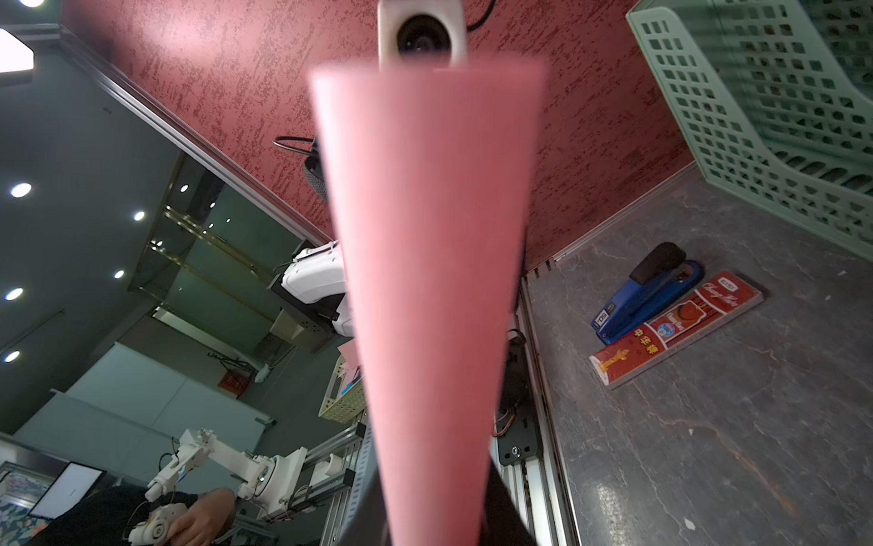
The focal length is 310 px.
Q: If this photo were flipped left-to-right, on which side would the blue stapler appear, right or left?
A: left
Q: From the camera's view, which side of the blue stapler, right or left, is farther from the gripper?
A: right
